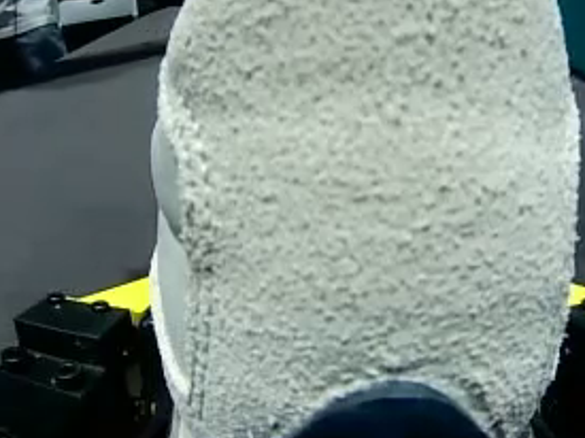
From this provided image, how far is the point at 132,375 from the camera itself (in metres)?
0.088

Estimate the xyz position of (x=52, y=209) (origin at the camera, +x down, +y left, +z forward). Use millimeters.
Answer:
(1, 128, 218)

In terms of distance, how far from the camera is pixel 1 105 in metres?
0.374

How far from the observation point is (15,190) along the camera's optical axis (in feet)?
0.773

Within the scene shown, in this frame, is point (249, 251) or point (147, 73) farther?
point (147, 73)

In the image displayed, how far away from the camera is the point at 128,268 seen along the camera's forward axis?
0.587ft

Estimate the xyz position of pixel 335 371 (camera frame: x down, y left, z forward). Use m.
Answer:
(0.021, -0.005, 0.059)

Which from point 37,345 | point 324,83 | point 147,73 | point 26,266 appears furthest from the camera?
point 147,73

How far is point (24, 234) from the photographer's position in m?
0.198

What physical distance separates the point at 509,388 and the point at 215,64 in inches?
2.51

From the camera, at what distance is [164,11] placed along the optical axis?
0.838 metres

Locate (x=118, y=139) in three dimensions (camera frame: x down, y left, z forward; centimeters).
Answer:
(-4.9, 12.1, 29.1)

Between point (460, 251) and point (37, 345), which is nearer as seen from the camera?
point (460, 251)

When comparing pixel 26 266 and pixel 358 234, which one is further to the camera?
pixel 26 266

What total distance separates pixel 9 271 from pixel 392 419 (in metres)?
0.183

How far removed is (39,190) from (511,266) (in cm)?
25.1

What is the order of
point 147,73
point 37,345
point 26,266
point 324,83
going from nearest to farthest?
point 324,83 → point 37,345 → point 26,266 → point 147,73

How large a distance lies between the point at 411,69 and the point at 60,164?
0.266m

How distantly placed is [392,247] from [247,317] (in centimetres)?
2.1

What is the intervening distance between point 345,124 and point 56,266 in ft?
0.553

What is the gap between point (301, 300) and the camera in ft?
0.193

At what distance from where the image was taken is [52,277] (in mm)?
173

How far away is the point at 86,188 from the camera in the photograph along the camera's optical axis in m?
0.237
